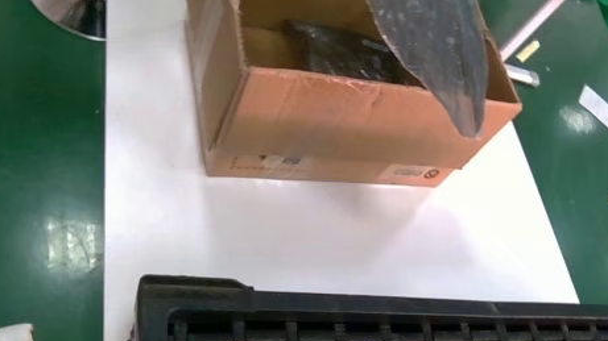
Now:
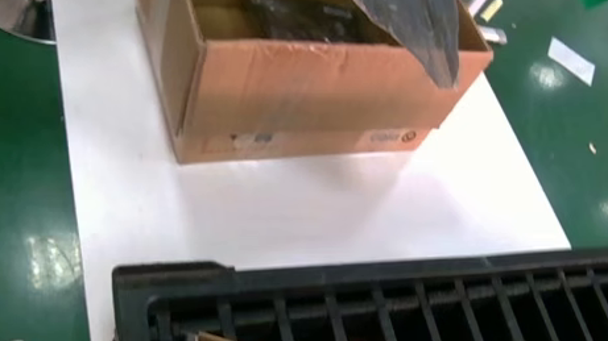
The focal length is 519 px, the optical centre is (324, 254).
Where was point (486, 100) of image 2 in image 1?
[509, 145]
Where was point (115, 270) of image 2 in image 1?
[142, 278]
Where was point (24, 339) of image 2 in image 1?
[33, 322]
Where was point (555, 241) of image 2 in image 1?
[562, 295]
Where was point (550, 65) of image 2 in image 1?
[580, 111]
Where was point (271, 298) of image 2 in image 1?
[283, 320]
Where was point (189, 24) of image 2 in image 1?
[235, 48]
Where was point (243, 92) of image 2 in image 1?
[278, 117]
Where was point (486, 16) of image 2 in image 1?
[521, 57]
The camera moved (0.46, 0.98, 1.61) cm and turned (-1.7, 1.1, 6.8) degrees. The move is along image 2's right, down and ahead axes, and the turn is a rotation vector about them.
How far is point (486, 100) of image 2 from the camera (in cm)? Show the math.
Match in image 1: (509, 145)
Lens distortion: small
Corrected for the turn = (509, 145) rotated by (1.7, -1.1, -6.8) degrees = (484, 109)
Parallax in y = 109 − 100 = 9 px, too small to triangulate
Depth ≈ 77.2 cm
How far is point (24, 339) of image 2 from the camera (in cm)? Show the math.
Match in image 1: (33, 322)
Lens distortion: small
Corrected for the turn = (33, 322) rotated by (1.7, -1.1, -6.8) degrees = (30, 342)
Parallax in x = 30 − 24 = 6 px, too small to triangulate
Depth ≈ 103.4 cm
